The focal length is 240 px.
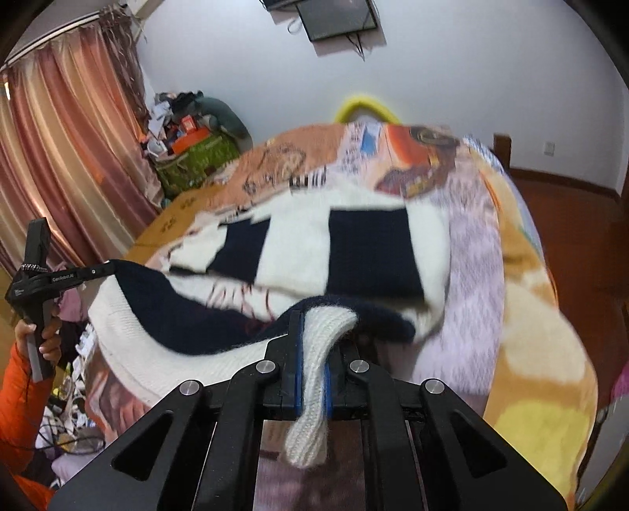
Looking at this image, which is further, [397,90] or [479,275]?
[397,90]

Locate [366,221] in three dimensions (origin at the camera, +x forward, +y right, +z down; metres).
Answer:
(0.283, 0.073, -0.048)

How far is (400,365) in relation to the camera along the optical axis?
7.48 inches

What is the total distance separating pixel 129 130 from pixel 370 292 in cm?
218.4

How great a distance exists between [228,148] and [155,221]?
3.323ft

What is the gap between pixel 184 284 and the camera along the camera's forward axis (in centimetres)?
35.9

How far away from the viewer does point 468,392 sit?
0.147 metres

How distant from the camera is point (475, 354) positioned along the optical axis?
0.165m

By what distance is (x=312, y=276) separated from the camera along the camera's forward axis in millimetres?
272

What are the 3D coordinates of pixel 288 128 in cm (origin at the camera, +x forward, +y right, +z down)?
(150.0, -12.3, -91.8)

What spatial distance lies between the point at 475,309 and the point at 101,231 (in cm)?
190.4

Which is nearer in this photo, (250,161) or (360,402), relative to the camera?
(360,402)

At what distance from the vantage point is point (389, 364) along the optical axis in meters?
0.192

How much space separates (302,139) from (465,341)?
0.750 metres

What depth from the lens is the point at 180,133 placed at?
4.596 feet

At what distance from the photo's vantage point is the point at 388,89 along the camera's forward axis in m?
1.077

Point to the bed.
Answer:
(530, 275)
